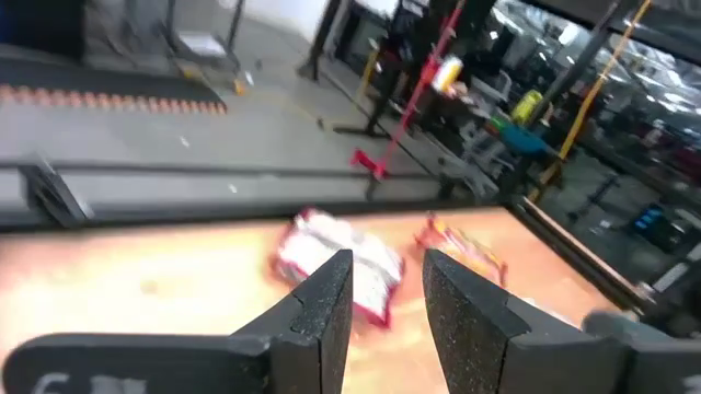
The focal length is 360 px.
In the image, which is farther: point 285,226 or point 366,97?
point 366,97

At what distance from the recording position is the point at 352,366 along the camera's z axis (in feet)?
1.058

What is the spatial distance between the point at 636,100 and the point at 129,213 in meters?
3.575

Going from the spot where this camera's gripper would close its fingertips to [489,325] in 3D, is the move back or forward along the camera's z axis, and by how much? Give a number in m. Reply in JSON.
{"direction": "back", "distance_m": 0.045}

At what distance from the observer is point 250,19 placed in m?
3.960

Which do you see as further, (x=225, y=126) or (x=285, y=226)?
(x=225, y=126)

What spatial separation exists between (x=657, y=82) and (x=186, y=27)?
392.0cm

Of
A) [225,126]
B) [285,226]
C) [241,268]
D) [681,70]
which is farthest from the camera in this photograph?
[681,70]

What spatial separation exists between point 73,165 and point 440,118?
9.673 ft

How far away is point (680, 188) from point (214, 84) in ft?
12.262

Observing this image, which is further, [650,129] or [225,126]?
[650,129]

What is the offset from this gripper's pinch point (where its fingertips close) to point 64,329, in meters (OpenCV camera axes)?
(-0.211, 0.071, 0.134)

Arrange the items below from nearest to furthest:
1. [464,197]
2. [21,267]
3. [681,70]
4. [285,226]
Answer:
[21,267], [285,226], [464,197], [681,70]

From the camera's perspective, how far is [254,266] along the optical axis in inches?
14.36

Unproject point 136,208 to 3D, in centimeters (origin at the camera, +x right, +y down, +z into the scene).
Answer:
(-21.2, 0.8, 34.2)

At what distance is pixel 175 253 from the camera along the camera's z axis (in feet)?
1.100

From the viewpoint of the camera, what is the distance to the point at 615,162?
2971 millimetres

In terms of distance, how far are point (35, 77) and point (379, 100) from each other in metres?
2.317

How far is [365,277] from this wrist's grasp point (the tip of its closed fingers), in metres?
0.269

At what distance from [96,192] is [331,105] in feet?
7.720

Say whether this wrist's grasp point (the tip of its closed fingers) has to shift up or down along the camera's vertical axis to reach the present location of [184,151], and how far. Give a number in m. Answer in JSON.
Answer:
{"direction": "up", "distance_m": 0.280}

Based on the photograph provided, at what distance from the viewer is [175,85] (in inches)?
94.19

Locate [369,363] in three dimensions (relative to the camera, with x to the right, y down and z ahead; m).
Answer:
(0.015, 0.154, 0.332)

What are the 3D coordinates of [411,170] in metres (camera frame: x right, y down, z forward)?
(0.492, -0.260, 3.045)

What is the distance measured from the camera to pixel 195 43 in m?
2.790

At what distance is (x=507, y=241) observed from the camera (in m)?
0.688

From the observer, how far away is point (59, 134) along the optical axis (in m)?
1.578
